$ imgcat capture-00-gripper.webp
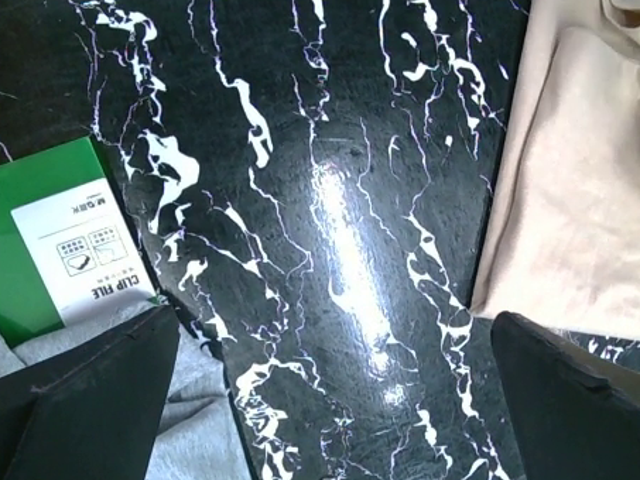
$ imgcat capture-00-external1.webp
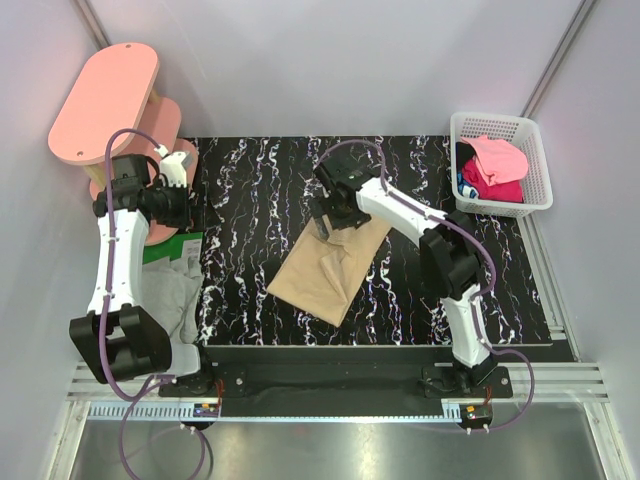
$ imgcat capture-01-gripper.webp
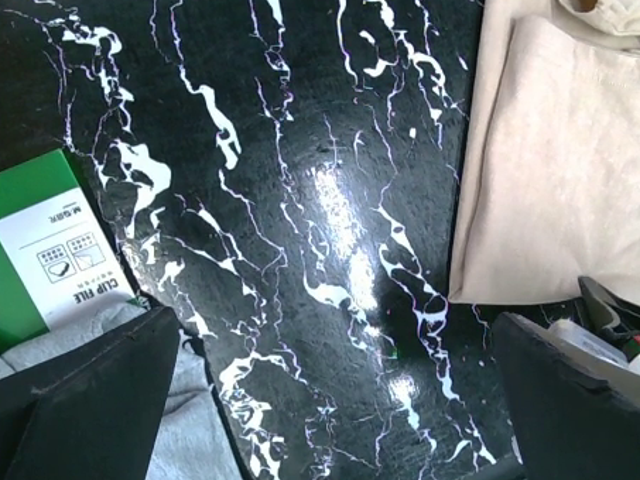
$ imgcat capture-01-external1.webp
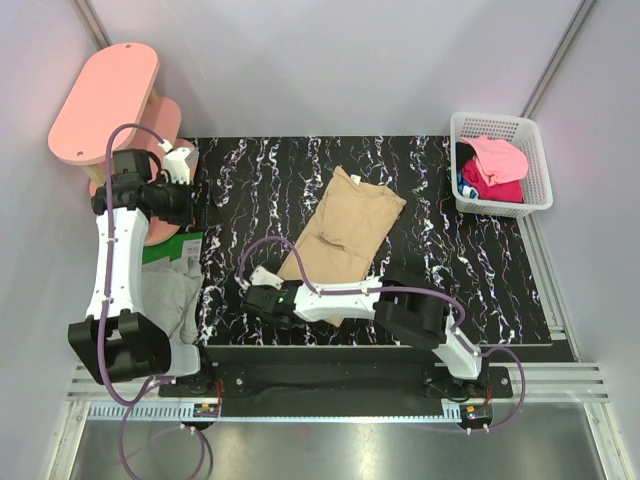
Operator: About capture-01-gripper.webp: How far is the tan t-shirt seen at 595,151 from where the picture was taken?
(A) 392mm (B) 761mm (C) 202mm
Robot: A
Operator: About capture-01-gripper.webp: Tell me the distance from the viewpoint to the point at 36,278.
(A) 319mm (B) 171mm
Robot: A
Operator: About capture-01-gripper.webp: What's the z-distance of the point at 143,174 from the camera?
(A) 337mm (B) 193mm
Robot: A
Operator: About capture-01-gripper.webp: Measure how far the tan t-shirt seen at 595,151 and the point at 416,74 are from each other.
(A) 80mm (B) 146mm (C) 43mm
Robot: B
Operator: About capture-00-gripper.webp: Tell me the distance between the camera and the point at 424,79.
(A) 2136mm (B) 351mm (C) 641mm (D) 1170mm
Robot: B
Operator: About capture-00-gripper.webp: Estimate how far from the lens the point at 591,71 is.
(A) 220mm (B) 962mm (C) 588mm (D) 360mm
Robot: D
